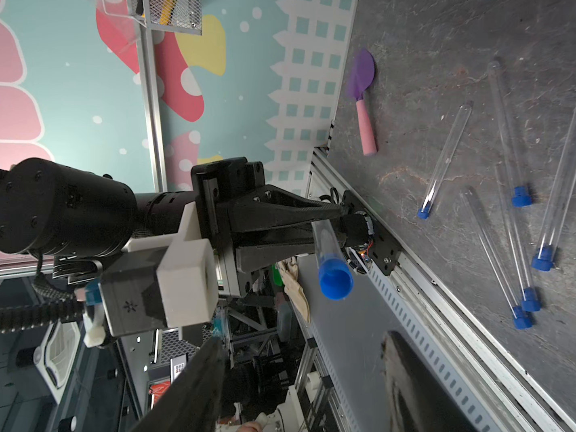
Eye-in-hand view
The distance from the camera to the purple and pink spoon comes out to 54.0 cm.
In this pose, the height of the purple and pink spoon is 2.7 cm.
